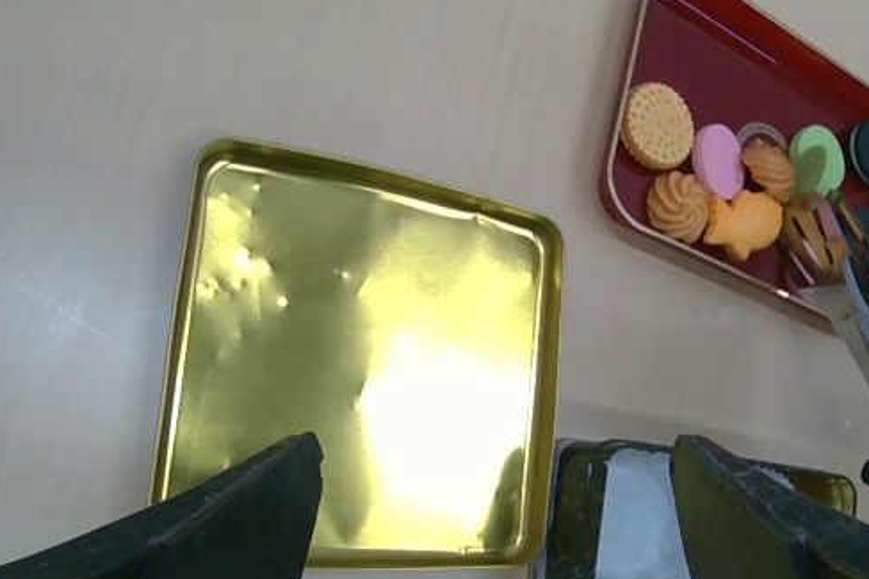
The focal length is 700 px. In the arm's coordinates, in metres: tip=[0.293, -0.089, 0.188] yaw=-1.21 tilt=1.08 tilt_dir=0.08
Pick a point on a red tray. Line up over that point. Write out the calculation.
Red tray: at (663, 8)
Going straight down, the gripper lands at: (327, 455)
Error right in the image: about 0.185 m
Error up in the image: about 0.261 m
Image right, in the arm's axes = (cos(yaw), sin(yaw)) = (cos(-1.21), sin(-1.21)) = (0.353, -0.936)
Image up, in the arm's axes = (-sin(yaw), cos(yaw)) = (0.936, 0.353)
Move = error right * image right + error up * image up = 0.185 * (0.353, -0.936) + 0.261 * (0.936, 0.353) = (0.310, -0.081) m
Goal = tip + move = (0.293, -0.089) + (0.310, -0.081) = (0.603, -0.170) m
Distance to move = sqrt(0.310^2 + (-0.081)^2) = 0.320 m
Lined up to begin with (within 0.02 m)? 0.320 >= 0.02, so no
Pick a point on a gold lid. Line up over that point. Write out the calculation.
Gold lid: at (358, 382)
Going straight down, the gripper lands at: (327, 455)
Error right in the image: about 0.012 m
Error up in the image: about 0.033 m
Image right, in the arm's axes = (cos(yaw), sin(yaw)) = (cos(-1.21), sin(-1.21)) = (0.353, -0.936)
Image up, in the arm's axes = (-sin(yaw), cos(yaw)) = (0.936, 0.353)
Move = error right * image right + error up * image up = 0.012 * (0.353, -0.936) + 0.033 * (0.936, 0.353) = (0.035, 0.000) m
Goal = tip + move = (0.293, -0.089) + (0.035, 0.000) = (0.328, -0.089) m
Distance to move = sqrt(0.035^2 + 0.000^2) = 0.035 m
Lined up to begin with (within 0.02 m)? 0.035 >= 0.02, so no
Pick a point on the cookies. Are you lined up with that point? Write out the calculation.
Cookies: at (718, 159)
Going straight down, the gripper lands at: (327, 455)
Error right in the image: about 0.215 m
Error up in the image: about 0.169 m
Image right, in the arm's axes = (cos(yaw), sin(yaw)) = (cos(-1.21), sin(-1.21)) = (0.353, -0.936)
Image up, in the arm's axes = (-sin(yaw), cos(yaw)) = (0.936, 0.353)
Move = error right * image right + error up * image up = 0.215 * (0.353, -0.936) + 0.169 * (0.936, 0.353) = (0.234, -0.142) m
Goal = tip + move = (0.293, -0.089) + (0.234, -0.142) = (0.527, -0.231) m
Distance to move = sqrt(0.234^2 + (-0.142)^2) = 0.274 m
Lined up (within 0.02 m)? 0.274 >= 0.02, so no
